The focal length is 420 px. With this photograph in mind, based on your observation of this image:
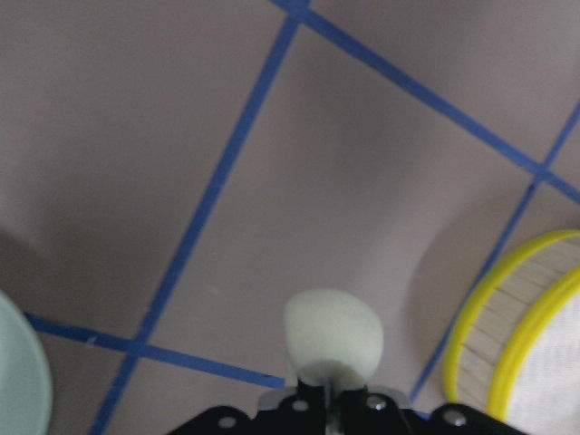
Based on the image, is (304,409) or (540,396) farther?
(540,396)

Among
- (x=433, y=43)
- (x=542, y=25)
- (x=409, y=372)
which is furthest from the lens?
(x=409, y=372)

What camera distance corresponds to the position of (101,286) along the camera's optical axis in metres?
0.265

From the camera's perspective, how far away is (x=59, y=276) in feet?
0.838

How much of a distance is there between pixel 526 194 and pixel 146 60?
0.312 meters

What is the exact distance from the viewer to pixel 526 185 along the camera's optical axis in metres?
0.352

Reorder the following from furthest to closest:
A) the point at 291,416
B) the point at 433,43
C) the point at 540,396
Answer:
the point at 540,396 > the point at 433,43 > the point at 291,416

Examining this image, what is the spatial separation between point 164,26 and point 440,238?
0.251m

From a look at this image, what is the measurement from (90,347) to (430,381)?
0.284m

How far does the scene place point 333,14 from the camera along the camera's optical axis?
10.49 inches

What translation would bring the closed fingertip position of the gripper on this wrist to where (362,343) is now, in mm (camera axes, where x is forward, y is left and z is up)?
(-23, -11, 17)

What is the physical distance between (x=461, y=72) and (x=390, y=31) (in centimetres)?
6.6

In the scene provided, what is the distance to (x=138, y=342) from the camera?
0.281 metres

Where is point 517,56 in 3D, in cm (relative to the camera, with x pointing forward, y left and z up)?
(31.6, -16.9, 12.1)

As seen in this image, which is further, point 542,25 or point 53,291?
point 542,25

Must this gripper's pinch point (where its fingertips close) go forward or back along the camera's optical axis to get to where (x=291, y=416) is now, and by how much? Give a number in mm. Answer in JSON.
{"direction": "back", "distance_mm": 52}

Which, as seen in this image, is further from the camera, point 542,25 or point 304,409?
point 542,25

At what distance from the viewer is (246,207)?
282 mm

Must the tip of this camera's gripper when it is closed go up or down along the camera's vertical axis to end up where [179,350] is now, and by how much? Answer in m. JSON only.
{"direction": "down", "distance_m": 0.035}

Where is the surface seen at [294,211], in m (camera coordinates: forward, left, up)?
(0.293, 0.000, 0.004)

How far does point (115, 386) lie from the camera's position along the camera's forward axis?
0.285 meters

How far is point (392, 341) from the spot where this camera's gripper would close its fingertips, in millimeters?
208

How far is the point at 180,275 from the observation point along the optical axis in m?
0.279

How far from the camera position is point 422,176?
12.53 inches

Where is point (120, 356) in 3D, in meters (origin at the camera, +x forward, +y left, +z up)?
(0.280, 0.116, -0.094)

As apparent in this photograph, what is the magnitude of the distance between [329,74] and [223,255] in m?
0.139

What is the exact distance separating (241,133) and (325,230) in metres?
0.093
